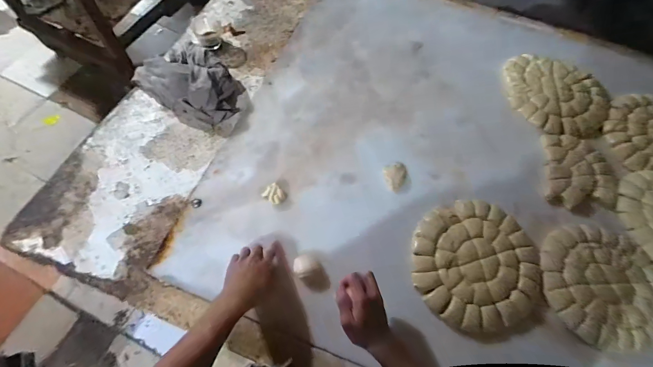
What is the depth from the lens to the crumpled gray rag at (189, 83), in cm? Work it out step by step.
Opposite edges: (146, 59), (233, 128)
Physical span across the line of sight ≈ 28.2 cm
Span in the image = sqrt((233 - 146)^2 + (128 - 59)^2) = 111 px
Focal length ≈ 320 px
Distance from the camera = focal length * physical span / span in the image = 320 * 28.2 / 111 = 81.3 cm
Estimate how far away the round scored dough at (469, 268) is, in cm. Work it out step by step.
Opposite edges: (476, 199), (476, 336)
Physical span across the line of sight ≈ 29.4 cm
Span in the image = 336 - 199 = 137 px
Distance from the camera = focal length * physical span / span in the image = 320 * 29.4 / 137 = 68.7 cm
